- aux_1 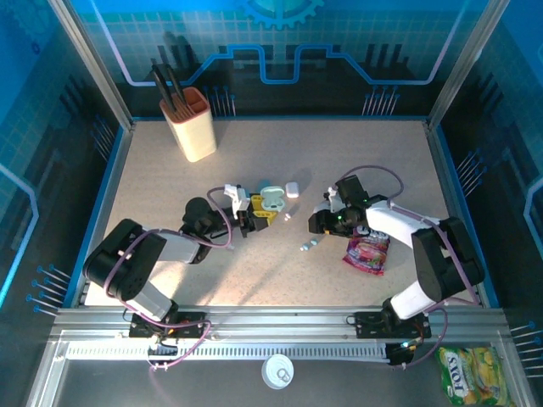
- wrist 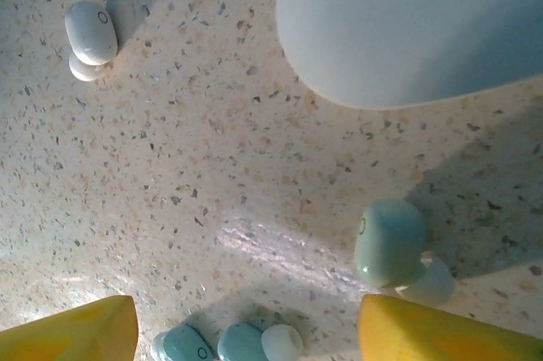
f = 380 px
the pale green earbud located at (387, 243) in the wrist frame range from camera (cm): 9
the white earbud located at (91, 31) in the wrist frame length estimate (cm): 3
